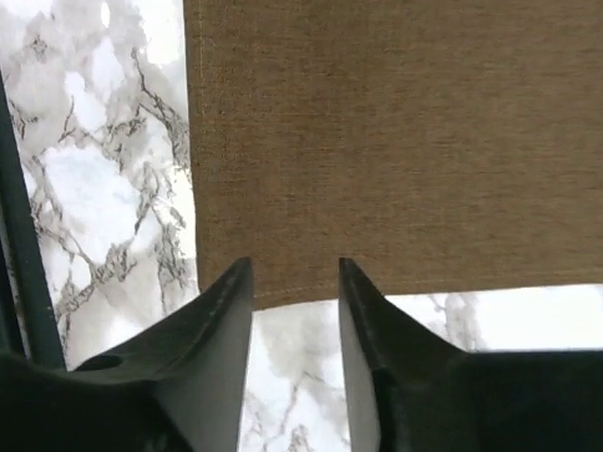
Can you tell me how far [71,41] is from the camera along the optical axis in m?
0.216

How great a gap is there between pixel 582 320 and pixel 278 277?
160mm

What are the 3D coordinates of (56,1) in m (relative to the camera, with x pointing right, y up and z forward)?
(-0.107, 0.098, 0.212)

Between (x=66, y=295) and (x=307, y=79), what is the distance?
0.158 metres

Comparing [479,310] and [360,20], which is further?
[479,310]

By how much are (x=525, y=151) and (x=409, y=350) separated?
0.183 meters

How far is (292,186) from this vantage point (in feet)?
0.758

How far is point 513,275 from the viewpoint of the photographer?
24.4 centimetres

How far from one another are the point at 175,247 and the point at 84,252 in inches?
1.74

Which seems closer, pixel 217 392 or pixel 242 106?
pixel 217 392

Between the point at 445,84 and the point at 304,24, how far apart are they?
69 millimetres

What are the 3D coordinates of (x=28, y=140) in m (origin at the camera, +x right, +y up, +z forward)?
(-0.126, 0.040, 0.226)

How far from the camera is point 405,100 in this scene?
0.220 metres

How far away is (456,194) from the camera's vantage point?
234mm

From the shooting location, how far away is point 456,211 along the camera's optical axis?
23.6cm

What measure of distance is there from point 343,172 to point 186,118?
7.7cm

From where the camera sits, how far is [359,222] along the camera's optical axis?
9.31 inches

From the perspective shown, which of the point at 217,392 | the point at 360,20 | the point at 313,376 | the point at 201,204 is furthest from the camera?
the point at 313,376

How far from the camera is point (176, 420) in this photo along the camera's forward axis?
62mm

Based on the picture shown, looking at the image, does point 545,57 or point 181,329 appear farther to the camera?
point 545,57

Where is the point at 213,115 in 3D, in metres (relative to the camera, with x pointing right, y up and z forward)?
(-0.040, 0.050, 0.220)

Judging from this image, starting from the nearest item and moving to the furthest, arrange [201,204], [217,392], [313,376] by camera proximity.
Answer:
1. [217,392]
2. [201,204]
3. [313,376]

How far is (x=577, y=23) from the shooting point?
8.43 inches
